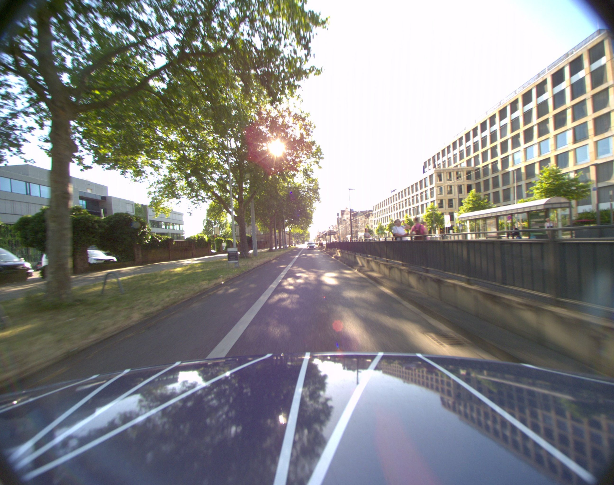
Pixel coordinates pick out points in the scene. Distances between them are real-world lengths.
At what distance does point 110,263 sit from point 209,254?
16.1m

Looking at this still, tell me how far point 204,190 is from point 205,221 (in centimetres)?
6205

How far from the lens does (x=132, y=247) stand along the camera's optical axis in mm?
18733

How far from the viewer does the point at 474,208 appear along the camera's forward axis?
36.9 m

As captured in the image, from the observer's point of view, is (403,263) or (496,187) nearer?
(403,263)

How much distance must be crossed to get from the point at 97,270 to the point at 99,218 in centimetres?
382

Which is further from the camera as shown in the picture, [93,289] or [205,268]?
[205,268]

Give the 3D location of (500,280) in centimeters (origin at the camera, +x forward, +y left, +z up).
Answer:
(323, -288, -54)

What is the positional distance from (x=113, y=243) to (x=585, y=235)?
3445cm

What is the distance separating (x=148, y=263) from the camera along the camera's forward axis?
66.7ft

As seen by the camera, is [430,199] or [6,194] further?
[430,199]

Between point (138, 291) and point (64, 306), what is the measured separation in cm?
235

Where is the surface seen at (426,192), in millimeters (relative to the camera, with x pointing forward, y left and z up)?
(64881, -35657, 15809)

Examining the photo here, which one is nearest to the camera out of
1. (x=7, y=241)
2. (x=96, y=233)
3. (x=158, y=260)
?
(x=7, y=241)

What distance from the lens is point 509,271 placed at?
3.06 metres

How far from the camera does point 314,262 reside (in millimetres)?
17017

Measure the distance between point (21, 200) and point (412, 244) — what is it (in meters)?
62.0

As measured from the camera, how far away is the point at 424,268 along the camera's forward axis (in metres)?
5.36

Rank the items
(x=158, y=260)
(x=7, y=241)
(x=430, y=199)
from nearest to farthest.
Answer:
(x=7, y=241), (x=158, y=260), (x=430, y=199)

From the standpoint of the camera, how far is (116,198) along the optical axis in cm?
5617

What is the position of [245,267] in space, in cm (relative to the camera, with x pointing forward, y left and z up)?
(1411, 413, -148)

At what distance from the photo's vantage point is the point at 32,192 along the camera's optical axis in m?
39.1

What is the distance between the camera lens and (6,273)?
11.2 meters
